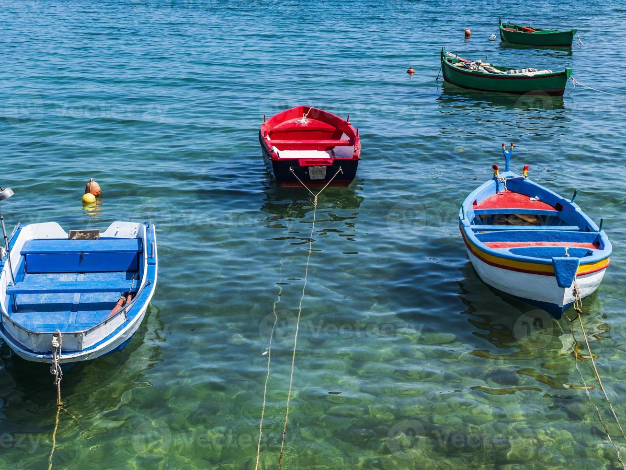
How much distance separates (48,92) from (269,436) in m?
25.8

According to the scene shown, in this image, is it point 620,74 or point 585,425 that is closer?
point 585,425

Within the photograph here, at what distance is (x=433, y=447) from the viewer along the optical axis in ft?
32.8

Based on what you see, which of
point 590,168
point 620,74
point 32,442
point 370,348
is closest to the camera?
point 32,442

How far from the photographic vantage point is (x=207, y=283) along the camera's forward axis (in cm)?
1465

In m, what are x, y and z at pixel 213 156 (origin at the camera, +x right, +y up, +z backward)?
(-3.51, 2.76, -22.96)

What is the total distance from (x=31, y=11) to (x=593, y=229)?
57099 mm

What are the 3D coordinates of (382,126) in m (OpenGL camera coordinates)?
(2.85, 4.40, -26.57)

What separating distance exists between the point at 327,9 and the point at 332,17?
17.3 feet

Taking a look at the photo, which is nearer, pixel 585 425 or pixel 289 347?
pixel 585 425

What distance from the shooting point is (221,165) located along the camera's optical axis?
22136 mm

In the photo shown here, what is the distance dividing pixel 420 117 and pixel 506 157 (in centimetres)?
1123

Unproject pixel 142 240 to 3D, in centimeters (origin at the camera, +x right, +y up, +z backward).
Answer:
(-361, -11, -1375)

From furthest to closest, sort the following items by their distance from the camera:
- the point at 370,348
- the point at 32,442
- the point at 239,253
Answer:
the point at 239,253 → the point at 370,348 → the point at 32,442

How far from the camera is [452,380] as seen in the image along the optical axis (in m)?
11.5

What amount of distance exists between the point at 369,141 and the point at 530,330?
43.0 ft

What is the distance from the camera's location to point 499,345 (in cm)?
1243

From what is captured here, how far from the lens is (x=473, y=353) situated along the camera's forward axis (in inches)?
480

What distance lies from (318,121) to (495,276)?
10643mm

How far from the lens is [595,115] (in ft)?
93.4

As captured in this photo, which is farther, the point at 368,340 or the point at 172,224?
the point at 172,224

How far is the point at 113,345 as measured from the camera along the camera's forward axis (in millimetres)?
10995

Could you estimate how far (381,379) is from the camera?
11.5 metres
